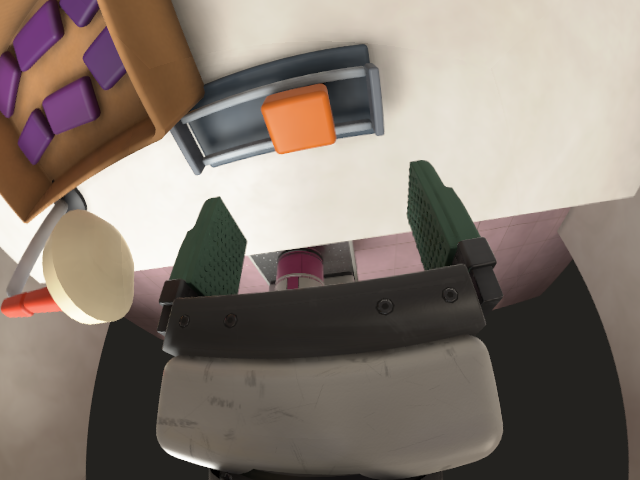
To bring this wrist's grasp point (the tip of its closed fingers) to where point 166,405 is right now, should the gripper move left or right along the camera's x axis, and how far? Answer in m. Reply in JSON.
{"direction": "left", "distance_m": 0.042}

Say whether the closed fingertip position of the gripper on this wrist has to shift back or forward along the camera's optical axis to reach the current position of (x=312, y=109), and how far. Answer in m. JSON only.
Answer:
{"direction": "forward", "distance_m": 0.065}

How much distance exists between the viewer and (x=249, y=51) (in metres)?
0.205

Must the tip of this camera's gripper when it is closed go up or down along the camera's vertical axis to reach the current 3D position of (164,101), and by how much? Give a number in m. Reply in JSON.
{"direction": "up", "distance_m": 0.097}

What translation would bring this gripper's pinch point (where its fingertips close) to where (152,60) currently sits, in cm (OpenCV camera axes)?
(-13.6, -12.8, 0.7)

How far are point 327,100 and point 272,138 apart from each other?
61 mm

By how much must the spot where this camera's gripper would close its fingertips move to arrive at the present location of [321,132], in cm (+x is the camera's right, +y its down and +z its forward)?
(0.3, -7.8, 8.3)

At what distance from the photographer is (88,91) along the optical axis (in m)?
0.177

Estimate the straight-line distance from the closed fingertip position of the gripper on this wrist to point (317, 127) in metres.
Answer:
0.113

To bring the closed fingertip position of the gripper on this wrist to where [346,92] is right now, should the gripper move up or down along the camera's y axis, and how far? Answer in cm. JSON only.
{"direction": "up", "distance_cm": 14.0}

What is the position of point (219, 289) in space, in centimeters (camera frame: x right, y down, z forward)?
(-4.7, 2.3, 10.9)

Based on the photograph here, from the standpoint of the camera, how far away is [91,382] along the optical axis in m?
1.420

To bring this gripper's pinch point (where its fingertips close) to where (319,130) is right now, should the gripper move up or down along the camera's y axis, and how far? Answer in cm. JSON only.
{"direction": "up", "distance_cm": 7.9}

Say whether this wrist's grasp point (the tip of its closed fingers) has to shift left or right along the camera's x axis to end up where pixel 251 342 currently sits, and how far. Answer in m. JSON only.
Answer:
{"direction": "left", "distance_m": 0.017}

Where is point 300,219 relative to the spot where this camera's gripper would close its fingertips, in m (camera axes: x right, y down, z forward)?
(-0.030, -0.014, 0.271)

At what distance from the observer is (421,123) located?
274mm

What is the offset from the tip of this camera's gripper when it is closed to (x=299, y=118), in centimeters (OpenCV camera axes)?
(-1.7, -8.7, 7.1)

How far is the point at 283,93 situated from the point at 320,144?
6.0 centimetres

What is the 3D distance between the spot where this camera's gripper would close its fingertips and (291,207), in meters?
0.256

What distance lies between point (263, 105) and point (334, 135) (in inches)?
2.74
